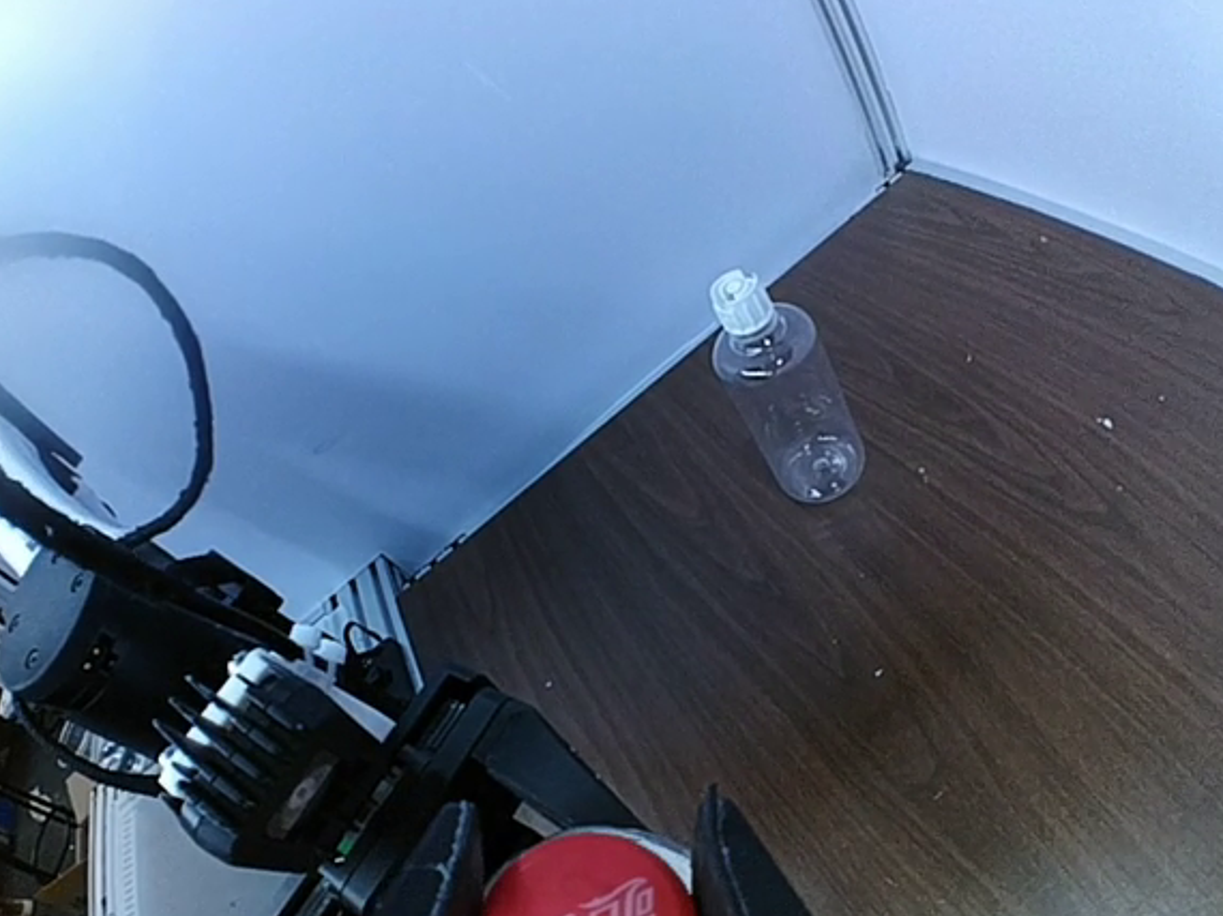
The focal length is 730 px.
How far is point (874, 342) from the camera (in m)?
0.575
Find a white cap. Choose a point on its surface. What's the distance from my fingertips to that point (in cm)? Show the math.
Where the fingertips would meet: pixel (586, 840), depth ≈ 9.2 cm
White cap: pixel (743, 305), depth ≈ 40.5 cm
Ahead = object depth - fingertip depth = 40.5 - 9.2 = 31.3 cm
Right of the fingertips ≈ 9.5 cm
Down from the fingertips ≈ -13.8 cm
Distance = √(ahead² + right² + down²) = √(31.3² + 9.5² + (-13.8)²) = 35.5 cm
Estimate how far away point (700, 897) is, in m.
0.082
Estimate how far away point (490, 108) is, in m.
0.566
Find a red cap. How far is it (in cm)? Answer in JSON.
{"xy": [586, 904], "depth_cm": 7.8}
